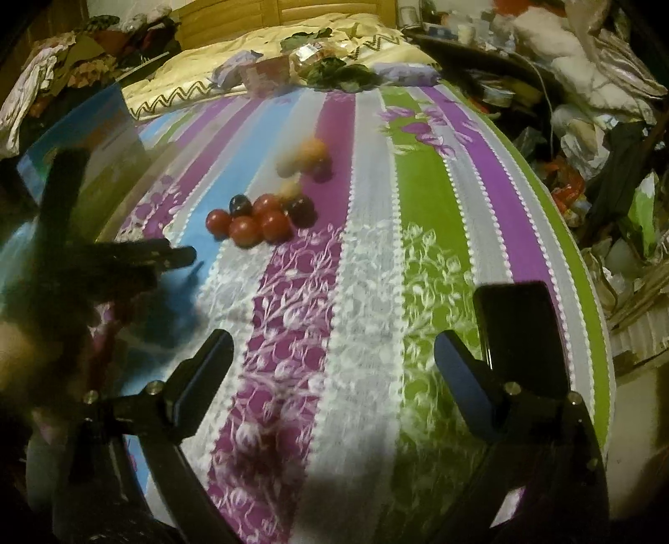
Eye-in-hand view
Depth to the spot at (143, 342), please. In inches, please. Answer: Around 7.1 inches.
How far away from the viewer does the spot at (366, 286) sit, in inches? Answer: Its depth is about 7.6 inches.
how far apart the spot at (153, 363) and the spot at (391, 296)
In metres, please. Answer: About 0.205 metres, straight-line.
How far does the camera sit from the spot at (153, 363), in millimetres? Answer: 169 millimetres or so.
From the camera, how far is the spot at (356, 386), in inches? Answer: About 6.0 inches from the camera.
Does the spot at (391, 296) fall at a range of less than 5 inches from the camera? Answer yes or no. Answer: No
